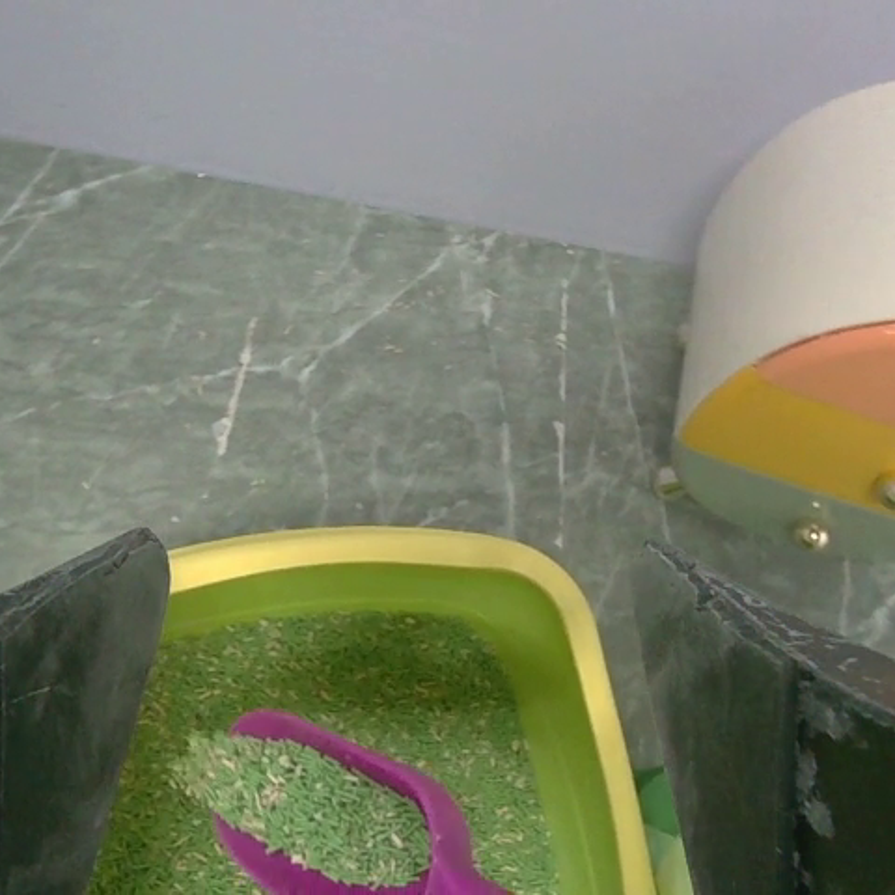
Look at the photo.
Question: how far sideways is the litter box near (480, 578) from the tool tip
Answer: My estimate is 29 millimeters right.

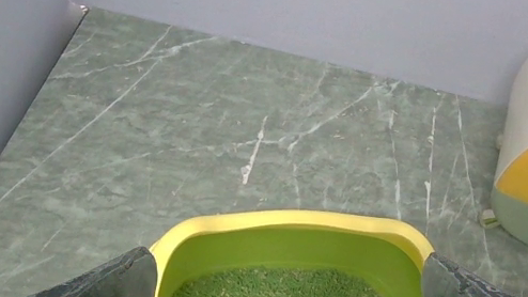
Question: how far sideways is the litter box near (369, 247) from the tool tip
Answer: My estimate is 63 millimeters right.

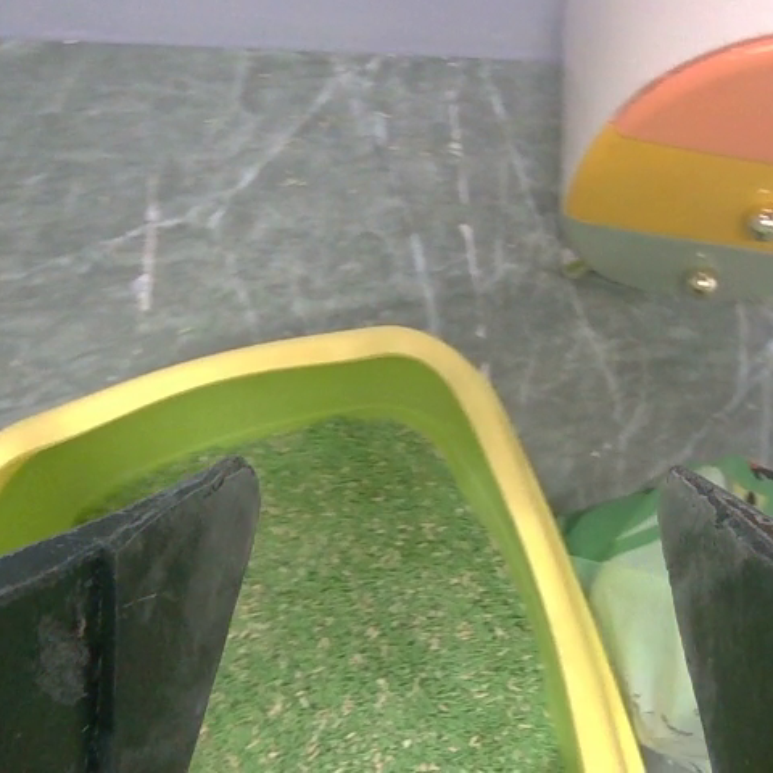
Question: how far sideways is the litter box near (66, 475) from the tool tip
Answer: My estimate is 218 millimeters left.

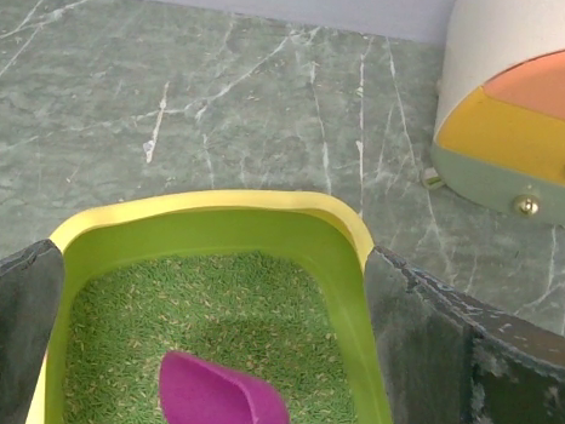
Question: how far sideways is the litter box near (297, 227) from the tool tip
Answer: My estimate is 56 millimeters right.

